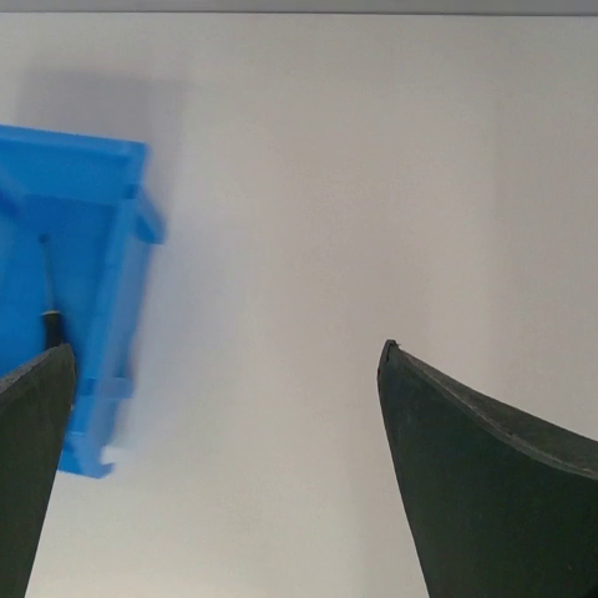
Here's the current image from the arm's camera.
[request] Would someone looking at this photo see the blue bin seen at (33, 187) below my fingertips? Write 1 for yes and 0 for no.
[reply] 0
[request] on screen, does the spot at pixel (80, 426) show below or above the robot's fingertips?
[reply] Below
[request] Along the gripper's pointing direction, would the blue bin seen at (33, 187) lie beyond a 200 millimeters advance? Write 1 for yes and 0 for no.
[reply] 1
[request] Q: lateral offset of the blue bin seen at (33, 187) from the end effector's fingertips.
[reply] Left: 17.1 centimeters
